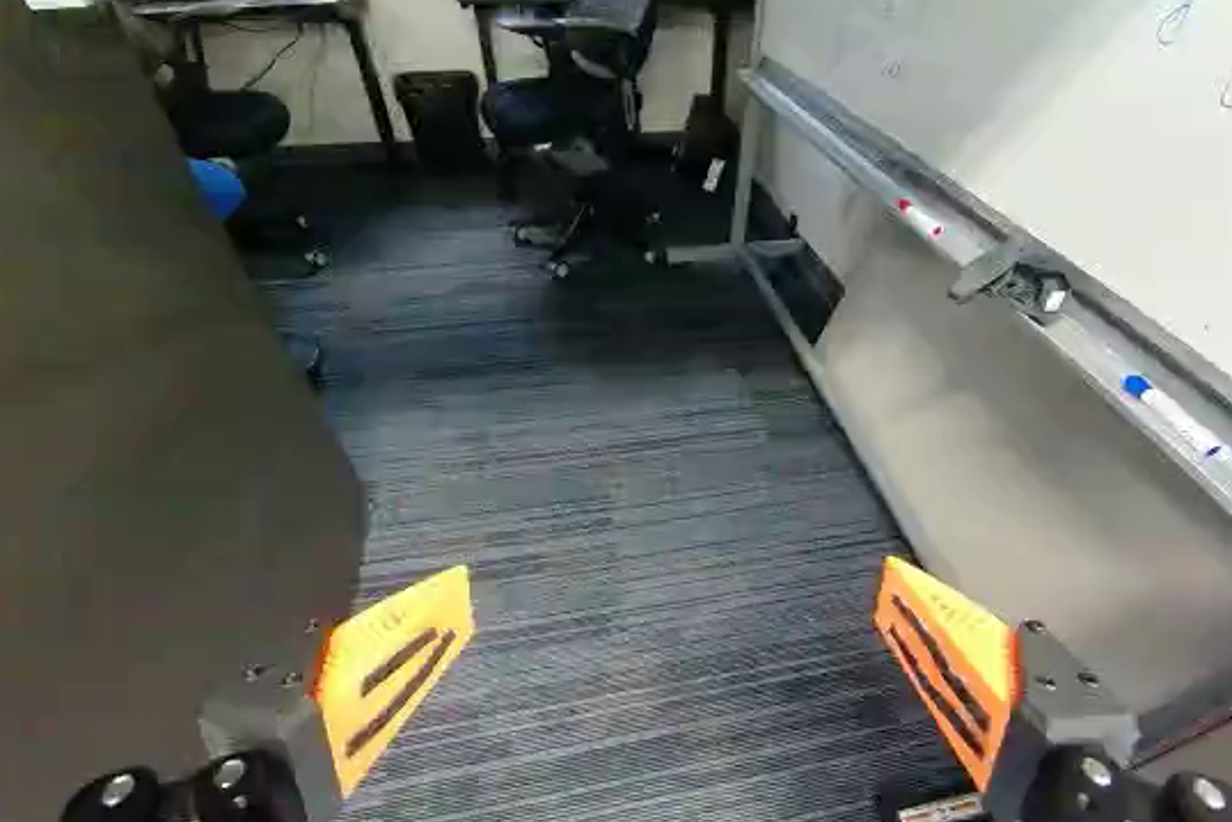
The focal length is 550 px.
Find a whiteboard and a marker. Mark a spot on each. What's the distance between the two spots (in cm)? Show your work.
Whiteboard: pixel (1130, 58), depth ≈ 59.8 cm
Marker: pixel (1189, 431), depth ≈ 54.2 cm
Gap across the image ≈ 42.2 cm
Depth gap = 59.8 − 54.2 = 5.6 cm
Total distance = √(gap across the image² + depth gap²) = √(42.2² + 5.6²) = 42.6 cm
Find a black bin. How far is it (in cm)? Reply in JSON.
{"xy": [438, 99], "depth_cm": 251.5}
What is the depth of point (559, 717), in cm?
98.0
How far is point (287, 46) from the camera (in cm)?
244.4
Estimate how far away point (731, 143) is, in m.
2.63
